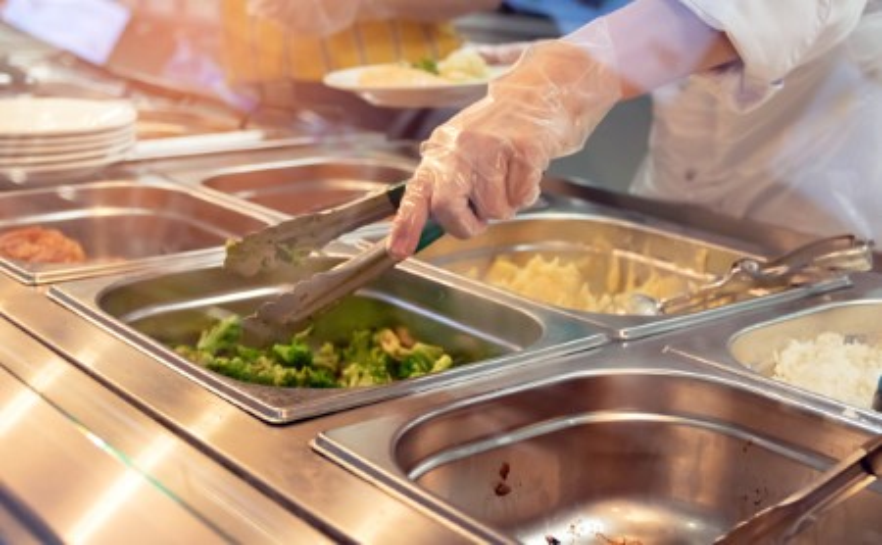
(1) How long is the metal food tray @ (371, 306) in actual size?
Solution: 41 cm
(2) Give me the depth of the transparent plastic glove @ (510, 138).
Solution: 121 cm
